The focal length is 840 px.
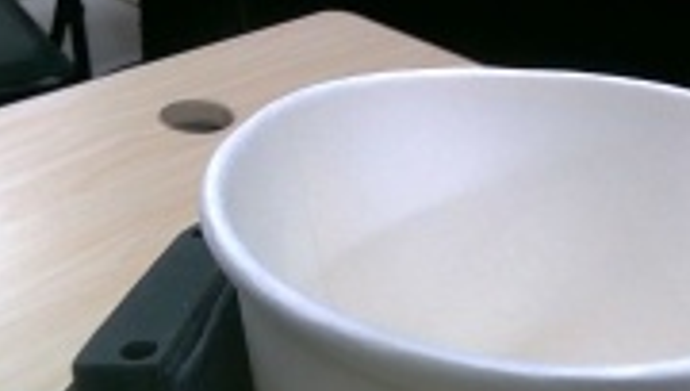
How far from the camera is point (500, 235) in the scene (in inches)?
4.82

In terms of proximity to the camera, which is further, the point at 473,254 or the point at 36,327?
the point at 36,327

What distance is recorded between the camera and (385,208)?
0.110m

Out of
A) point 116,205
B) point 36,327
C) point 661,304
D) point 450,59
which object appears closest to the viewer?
point 661,304

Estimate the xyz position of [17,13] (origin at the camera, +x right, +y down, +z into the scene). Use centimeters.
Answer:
(-47.4, -26.6, 128.1)

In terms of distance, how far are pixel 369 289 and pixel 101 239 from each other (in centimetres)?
37.1

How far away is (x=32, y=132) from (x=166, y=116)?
8.4 centimetres

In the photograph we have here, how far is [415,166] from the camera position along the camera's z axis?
4.40 inches

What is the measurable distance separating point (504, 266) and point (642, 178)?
0.025 m

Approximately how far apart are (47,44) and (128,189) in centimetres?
78.9

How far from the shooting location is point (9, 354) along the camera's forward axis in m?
0.381

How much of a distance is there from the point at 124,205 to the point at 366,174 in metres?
0.403

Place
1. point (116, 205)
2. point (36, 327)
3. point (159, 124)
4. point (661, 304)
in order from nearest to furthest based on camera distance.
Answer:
point (661, 304) < point (36, 327) < point (116, 205) < point (159, 124)

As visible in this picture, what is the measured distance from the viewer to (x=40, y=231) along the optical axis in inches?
18.08

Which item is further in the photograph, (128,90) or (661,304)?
(128,90)

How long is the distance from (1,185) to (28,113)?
8.8cm

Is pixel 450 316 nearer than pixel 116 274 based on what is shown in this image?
Yes

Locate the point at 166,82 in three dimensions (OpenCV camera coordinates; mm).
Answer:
(-127, -82, 624)

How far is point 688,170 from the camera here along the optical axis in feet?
0.329

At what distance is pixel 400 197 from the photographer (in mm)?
112

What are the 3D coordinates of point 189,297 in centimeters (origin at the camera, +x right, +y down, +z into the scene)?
(-1.5, 1.0, 8.2)

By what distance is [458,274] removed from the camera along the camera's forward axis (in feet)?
0.396

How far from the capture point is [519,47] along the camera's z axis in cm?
125.7
